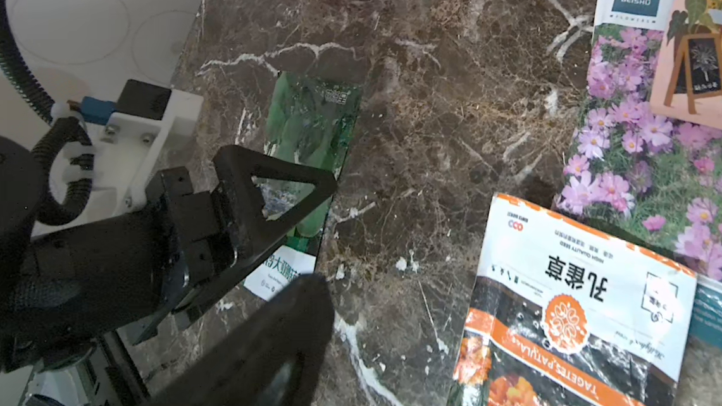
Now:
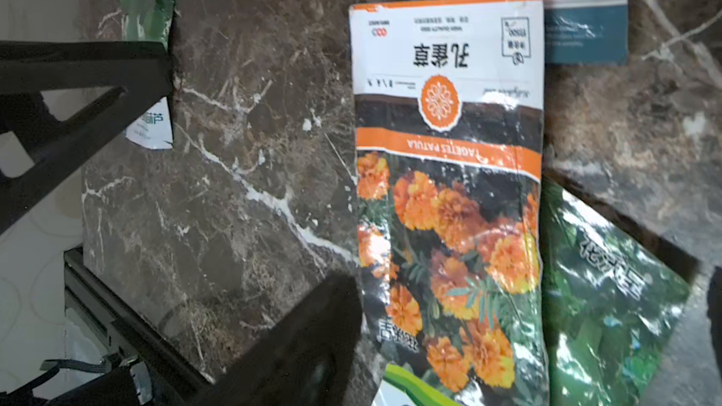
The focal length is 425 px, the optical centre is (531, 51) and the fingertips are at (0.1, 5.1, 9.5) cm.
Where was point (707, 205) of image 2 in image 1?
out of view
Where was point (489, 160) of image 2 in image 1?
[605, 403]
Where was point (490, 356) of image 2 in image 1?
out of view
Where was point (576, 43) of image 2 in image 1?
[718, 327]
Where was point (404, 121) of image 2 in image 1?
[521, 323]
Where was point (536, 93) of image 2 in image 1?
[672, 362]
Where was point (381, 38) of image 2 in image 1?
[516, 231]
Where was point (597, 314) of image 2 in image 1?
out of view
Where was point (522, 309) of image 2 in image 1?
out of view
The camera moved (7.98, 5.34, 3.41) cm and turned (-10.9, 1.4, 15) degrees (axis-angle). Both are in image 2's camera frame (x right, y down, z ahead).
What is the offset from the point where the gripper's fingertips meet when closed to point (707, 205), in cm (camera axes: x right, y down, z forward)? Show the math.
Match in image 1: out of view, so can't triangulate
Depth by eye ≈ 14.8 cm
Right of the camera ≈ 6.1 cm
Down from the camera ≈ 5.0 cm
Offset = (right, down, depth) − fingertips = (6.1, 5.0, 14.8) − (0.1, 5.1, 9.5) = (6.0, -0.1, 5.3) cm
Between the fingers? no
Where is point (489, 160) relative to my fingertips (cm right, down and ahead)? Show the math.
Match in image 1: (605, 403)
Lens distortion: small
With the camera's turn undone = (605, 403) rotated by (10.9, -1.4, -15) degrees = (654, 259)
Disparity in x = 654 − 489 = 165 px
Pixels from centre = 654 − 531 = 123 px
Depth = (focal length × move right − pixels from centre × move ahead) / disparity = (425 × 7.98 − 123 × 3.41) / 165 = (3391.5 − 419.43) / 165 = 2972.07 / 165 = 18.0 cm
Right of the camera ≈ -1.8 cm
Down from the camera ≈ 4.3 cm
Offset = (right, down, depth) − fingertips = (-1.8, 4.3, 18.0) − (0.1, 5.1, 9.5) = (-1.9, -0.8, 8.5) cm
Between the fingers? no
